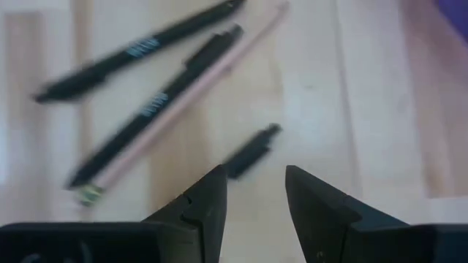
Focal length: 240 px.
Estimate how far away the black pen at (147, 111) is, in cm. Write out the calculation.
Actual size ≈ 14.7 cm
Edges: (68, 187), (238, 26)
Apparent size = √((238 − 68)² + (187 − 26)²) = 234 px
Depth = focal length × actual size / apparent size = 240 × 14.7 / 234 = 15.1 cm
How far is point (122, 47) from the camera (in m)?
0.16
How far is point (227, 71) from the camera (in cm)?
15.6
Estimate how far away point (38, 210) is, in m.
0.15
